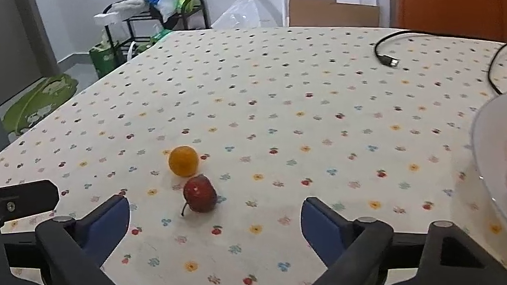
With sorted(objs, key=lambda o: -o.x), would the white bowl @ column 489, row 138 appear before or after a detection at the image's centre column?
before

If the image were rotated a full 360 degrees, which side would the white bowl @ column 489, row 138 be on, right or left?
right

